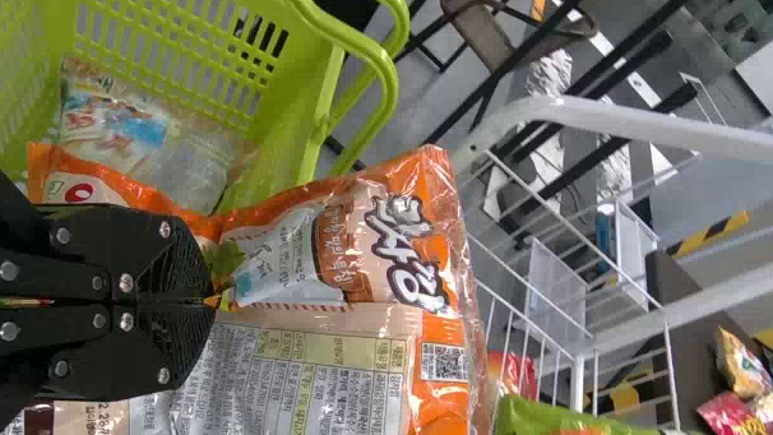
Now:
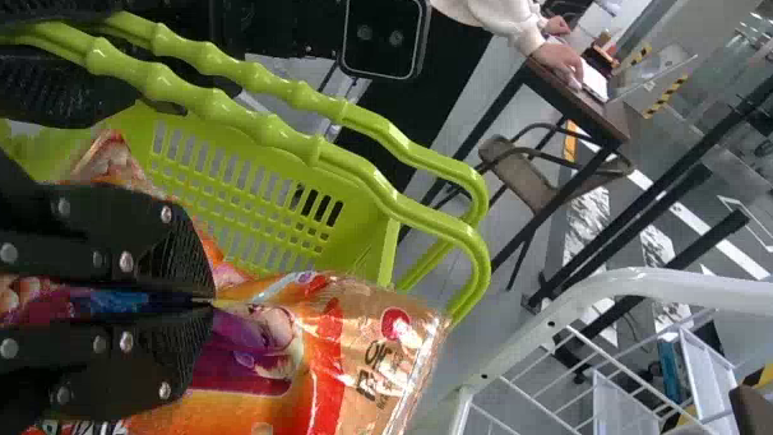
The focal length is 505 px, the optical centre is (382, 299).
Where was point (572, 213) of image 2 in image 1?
[532, 80]
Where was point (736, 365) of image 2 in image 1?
[660, 236]
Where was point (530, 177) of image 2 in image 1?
[490, 34]
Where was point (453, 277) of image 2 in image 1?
[405, 139]
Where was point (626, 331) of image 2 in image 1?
[570, 203]
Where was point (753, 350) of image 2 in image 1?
[677, 224]
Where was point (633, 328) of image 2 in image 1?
[575, 200]
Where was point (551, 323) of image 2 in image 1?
[473, 147]
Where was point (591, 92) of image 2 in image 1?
out of view
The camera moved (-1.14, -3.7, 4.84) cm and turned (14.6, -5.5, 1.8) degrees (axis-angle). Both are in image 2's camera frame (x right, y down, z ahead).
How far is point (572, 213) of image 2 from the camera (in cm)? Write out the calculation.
Match in image 1: (532, 80)
Lens distortion: small
Without the rotation = (532, 80) rotated by (-14.6, 5.5, -1.8) degrees = (568, 211)
Parallax in x = 568 − 572 = -4 px, too small to triangulate
Depth ≈ 341.9 cm
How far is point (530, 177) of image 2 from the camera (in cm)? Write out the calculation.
Match in image 1: (490, 34)
Lens distortion: small
Without the rotation = (490, 34) rotated by (-14.6, 5.5, -1.8) degrees = (523, 174)
Parallax in x = 523 − 530 = -7 px, too small to triangulate
Depth ≈ 214.6 cm
